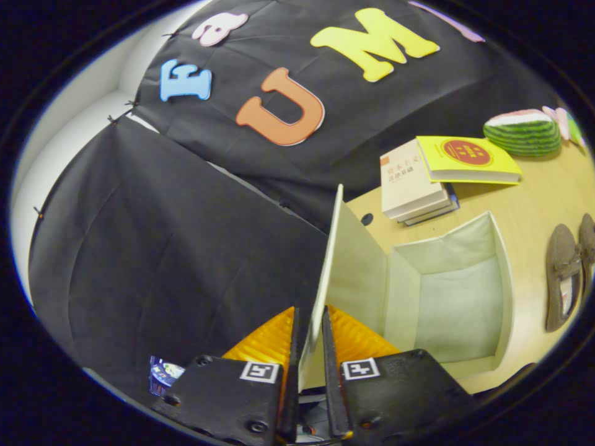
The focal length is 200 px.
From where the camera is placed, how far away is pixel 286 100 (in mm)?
636

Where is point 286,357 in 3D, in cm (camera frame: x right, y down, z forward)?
(-0.6, 7.1, 7.5)

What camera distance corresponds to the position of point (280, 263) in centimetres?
101.1

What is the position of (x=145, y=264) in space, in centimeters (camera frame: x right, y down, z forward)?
(-67.0, 19.8, 68.8)

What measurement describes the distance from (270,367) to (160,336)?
38.65 inches

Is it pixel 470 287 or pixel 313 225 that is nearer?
pixel 470 287

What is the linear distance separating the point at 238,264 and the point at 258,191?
47.3 cm

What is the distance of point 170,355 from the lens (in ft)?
1.98

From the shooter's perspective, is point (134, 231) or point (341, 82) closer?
point (341, 82)

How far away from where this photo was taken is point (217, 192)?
0.94 meters

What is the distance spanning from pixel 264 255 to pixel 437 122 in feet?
3.27

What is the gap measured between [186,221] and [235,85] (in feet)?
2.35

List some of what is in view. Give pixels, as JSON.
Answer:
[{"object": "table", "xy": [542, 186]}, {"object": "storage box", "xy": [501, 272]}]

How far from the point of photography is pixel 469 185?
411 mm

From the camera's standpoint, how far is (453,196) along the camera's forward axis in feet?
1.33

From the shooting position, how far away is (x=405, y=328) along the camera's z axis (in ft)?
0.95

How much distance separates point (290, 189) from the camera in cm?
102.9

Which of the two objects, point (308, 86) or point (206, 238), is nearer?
point (308, 86)
